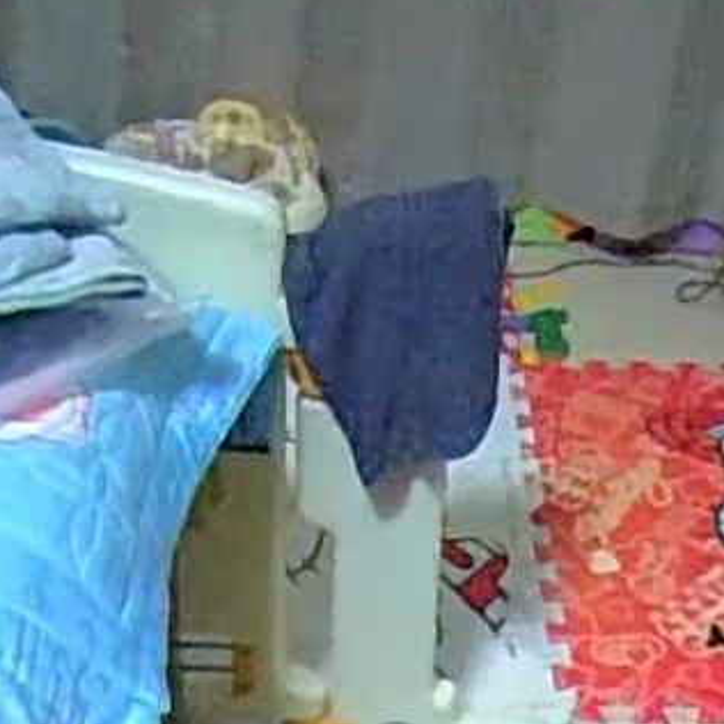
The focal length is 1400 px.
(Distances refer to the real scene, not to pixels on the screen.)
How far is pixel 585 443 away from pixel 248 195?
814mm

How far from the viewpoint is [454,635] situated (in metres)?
1.375

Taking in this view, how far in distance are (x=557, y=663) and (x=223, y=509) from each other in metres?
0.437

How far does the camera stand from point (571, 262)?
215.5cm

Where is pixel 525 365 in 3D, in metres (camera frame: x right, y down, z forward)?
(0.221, 0.005, 1.878)

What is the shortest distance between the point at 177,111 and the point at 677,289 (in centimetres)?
78.5

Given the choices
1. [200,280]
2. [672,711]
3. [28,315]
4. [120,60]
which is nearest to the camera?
[28,315]

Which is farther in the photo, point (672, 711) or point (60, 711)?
point (672, 711)

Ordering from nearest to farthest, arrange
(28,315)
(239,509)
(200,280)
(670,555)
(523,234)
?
(28,315) < (200,280) < (239,509) < (670,555) < (523,234)

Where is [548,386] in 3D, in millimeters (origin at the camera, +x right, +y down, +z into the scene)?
(243, 31, 1811)

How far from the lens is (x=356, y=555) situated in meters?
1.182

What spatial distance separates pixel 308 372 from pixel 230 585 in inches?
8.51

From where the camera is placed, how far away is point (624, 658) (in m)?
1.384

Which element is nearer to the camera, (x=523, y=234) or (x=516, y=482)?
(x=516, y=482)

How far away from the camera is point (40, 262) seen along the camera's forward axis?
2.689 feet

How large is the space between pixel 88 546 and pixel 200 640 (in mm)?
450

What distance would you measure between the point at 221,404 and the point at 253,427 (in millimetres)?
113

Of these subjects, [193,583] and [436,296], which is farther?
[193,583]

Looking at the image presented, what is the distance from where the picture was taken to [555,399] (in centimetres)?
177.7

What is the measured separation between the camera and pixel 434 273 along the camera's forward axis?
0.972 metres

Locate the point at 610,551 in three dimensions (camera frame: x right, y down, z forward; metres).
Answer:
(0.274, 0.208, 1.537)

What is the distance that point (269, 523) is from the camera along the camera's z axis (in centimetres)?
112.9

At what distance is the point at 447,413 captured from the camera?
3.489ft
